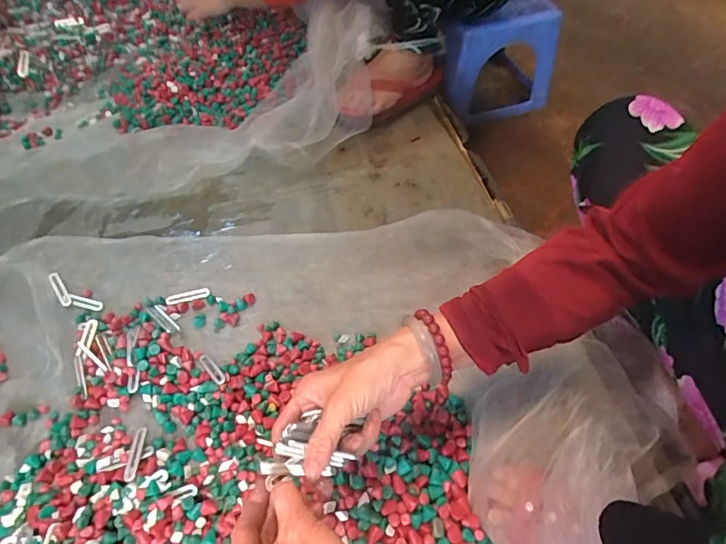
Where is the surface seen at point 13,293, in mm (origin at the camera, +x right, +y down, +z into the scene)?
(-470, 29, 614)

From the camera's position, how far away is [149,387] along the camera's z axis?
0.547 m

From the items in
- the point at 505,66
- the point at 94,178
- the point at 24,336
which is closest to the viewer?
the point at 24,336

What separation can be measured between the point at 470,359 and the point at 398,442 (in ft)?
0.498

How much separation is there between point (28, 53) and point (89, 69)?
0.119 metres

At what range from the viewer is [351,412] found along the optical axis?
345mm

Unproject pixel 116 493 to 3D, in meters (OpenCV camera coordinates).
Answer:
(-0.253, 0.227, 0.469)

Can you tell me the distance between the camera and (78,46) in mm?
875

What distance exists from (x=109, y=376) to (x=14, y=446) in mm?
119

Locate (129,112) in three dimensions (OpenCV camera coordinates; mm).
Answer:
(-417, -285, 816)

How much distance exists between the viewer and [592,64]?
1227mm

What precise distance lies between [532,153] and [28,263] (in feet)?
3.138

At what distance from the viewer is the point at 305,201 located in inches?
28.43

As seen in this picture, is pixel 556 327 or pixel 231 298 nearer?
pixel 556 327

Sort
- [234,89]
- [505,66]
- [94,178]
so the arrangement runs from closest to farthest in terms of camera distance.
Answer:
[94,178] → [234,89] → [505,66]

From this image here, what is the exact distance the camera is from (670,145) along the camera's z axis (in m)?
0.487

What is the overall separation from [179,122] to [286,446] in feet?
2.202

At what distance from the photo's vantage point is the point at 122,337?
578 millimetres

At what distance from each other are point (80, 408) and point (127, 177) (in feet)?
1.289

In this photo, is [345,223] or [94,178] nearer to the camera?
[345,223]

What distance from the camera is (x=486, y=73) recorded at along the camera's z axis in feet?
3.618

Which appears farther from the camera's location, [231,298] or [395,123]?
[395,123]

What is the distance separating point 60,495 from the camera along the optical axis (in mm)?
468
